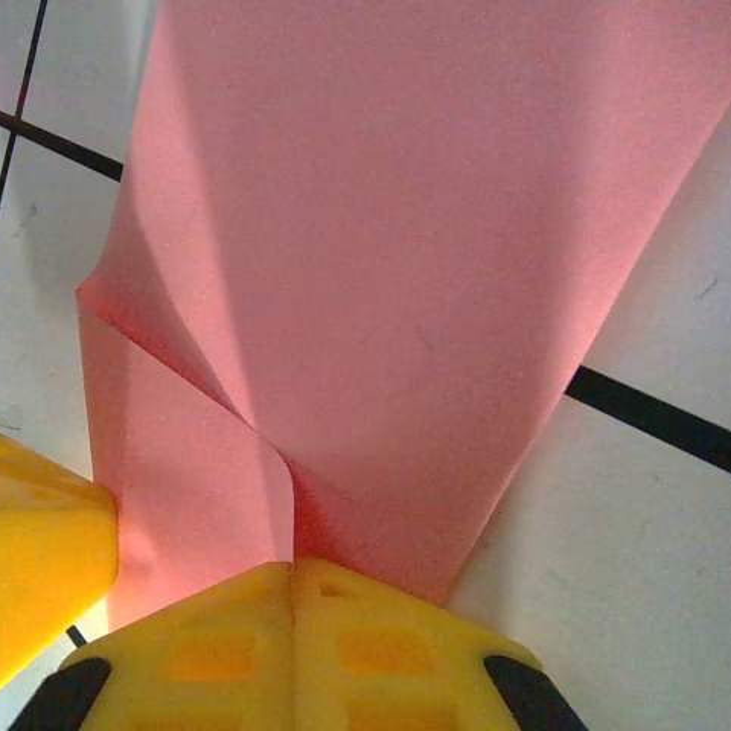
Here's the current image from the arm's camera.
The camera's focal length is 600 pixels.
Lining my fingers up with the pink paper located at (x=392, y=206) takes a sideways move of 0.015 m to the right.
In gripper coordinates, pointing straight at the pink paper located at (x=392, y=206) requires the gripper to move up.
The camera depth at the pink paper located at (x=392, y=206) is 0.088 m.
